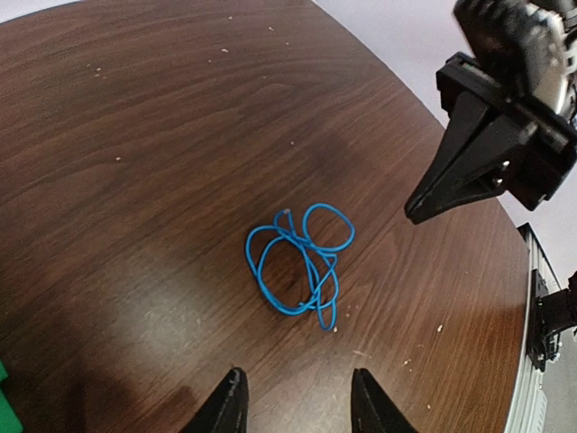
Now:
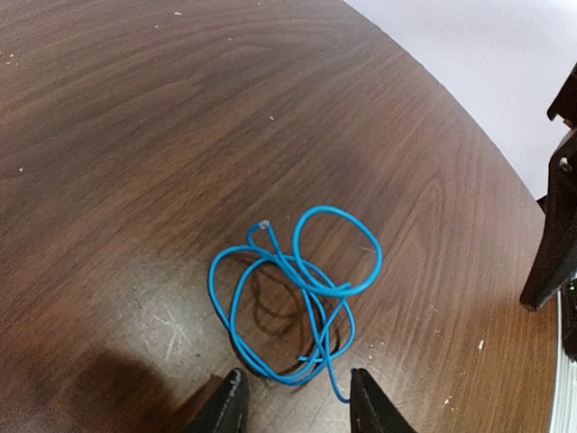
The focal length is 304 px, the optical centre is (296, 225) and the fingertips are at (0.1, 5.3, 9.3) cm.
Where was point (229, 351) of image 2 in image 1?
[255, 291]
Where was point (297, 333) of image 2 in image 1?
[299, 287]
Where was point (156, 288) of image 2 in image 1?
[211, 246]
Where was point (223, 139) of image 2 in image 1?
[259, 155]
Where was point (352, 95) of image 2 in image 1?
[355, 127]
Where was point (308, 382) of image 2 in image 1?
[305, 319]
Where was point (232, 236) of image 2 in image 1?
[262, 219]
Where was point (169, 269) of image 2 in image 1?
[220, 235]
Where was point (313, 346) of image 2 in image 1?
[309, 298]
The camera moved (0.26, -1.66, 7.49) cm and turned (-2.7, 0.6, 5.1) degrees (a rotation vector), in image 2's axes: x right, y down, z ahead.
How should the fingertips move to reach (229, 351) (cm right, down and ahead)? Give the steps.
In image 1: (255, 291)
Lens distortion: too large to triangulate
Estimated depth ≈ 11.6 cm
Right of the camera ≈ -2.8 cm
Down from the camera ≈ 5.2 cm
Offset = (right, down, depth) − fingertips = (-2.8, 5.2, 11.6) − (0.1, 5.3, 9.3) = (-2.9, -0.1, 2.3) cm
Would the fingertips close on that exact spot? no
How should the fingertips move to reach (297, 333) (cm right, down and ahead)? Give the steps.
In image 1: (299, 287)
Lens distortion: small
Corrected for the turn = (299, 287) rotated by (2.7, -0.6, -5.1) degrees = (301, 272)
Shift in y = 272 − 333 = -61 px
Pixels from centre = 272 − 225 = 47 px
Depth = (focal length × move down − pixels from centre × move ahead) / shift = (304 × (-1.66) − 47 × 7.49) / (-61) = (-504.64 − 352.03) / (-61) = -856.67 / (-61) = 14.0 cm
Right of the camera ≈ 0.1 cm
Down from the camera ≈ 5.2 cm
Offset = (right, down, depth) − fingertips = (0.1, 5.2, 14.0) − (0.1, 5.3, 9.3) = (0.0, -0.1, 4.7) cm
Would the fingertips close on that exact spot? no
